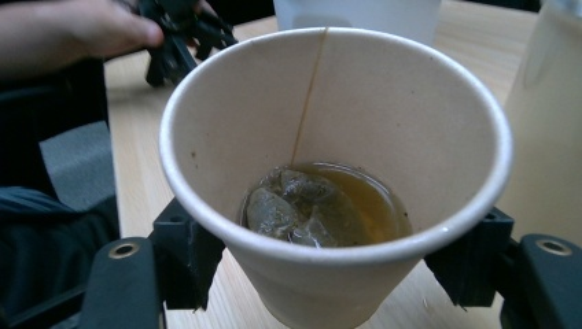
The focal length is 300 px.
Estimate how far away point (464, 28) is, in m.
0.427
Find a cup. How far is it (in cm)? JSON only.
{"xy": [405, 18], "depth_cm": 27.5}
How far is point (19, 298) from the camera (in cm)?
21.4
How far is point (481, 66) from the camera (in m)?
0.336
